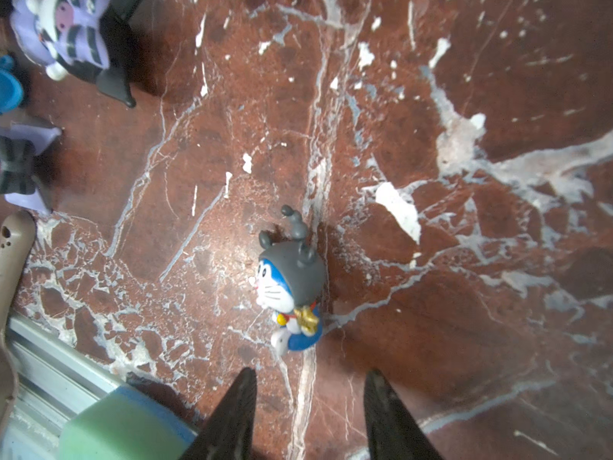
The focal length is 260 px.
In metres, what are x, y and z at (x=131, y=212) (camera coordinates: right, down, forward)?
(-0.101, -0.009, 0.150)

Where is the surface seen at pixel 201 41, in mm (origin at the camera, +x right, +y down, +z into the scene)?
(-51, -86, 127)

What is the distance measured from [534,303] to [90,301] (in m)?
0.238

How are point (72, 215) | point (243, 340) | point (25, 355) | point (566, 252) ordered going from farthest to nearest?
point (25, 355) > point (72, 215) > point (243, 340) > point (566, 252)

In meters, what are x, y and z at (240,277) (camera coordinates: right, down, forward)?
(-0.034, 0.023, 0.135)

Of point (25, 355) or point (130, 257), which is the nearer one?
point (130, 257)

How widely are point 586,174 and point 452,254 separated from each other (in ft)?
0.167

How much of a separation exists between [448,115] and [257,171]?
0.085 meters

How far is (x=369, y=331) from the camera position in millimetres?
119

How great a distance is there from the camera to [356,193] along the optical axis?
0.377 ft

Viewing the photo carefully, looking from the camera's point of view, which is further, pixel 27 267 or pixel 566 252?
pixel 27 267

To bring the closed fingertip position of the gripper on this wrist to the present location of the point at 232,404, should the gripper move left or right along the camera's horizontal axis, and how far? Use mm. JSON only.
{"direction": "left", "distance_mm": 20}

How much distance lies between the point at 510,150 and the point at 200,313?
16.1 cm

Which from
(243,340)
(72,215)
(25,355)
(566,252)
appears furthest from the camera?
(25,355)

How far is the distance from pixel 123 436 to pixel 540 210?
0.705 feet

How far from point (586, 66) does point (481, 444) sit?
0.468 ft

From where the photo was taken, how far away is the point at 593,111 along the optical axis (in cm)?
9.0

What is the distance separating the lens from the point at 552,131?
94 mm

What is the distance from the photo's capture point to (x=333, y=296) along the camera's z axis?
123mm

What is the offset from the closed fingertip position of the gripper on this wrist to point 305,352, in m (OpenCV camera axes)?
(0.000, 0.007, 0.035)

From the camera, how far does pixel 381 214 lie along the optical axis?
113mm

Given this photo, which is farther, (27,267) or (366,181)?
(27,267)

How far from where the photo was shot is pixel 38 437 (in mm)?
192

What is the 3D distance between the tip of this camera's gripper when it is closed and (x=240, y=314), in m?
0.056

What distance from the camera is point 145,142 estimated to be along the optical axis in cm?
14.2

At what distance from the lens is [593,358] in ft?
0.319

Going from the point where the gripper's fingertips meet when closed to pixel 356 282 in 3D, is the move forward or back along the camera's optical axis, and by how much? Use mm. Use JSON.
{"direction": "forward", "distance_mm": 25}
